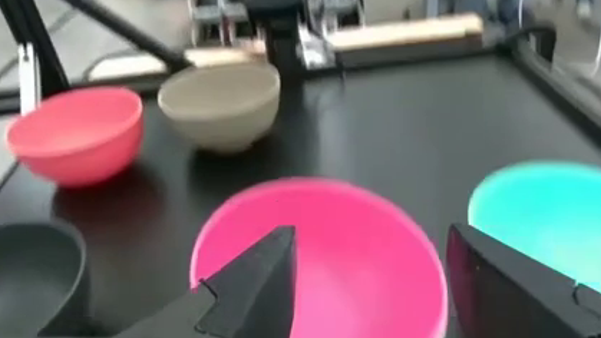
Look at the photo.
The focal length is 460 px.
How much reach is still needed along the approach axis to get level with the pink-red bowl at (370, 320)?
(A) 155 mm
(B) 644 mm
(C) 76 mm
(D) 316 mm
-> (A)
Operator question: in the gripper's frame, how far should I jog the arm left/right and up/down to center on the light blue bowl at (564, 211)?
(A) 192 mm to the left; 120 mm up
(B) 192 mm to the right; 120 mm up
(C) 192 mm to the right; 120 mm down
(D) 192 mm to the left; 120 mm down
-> (C)
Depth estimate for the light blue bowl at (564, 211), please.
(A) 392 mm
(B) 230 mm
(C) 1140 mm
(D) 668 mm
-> (A)
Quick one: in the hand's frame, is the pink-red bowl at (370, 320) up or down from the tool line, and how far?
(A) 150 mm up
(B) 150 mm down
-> (B)
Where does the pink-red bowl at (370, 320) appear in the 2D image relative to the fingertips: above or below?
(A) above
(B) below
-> (B)
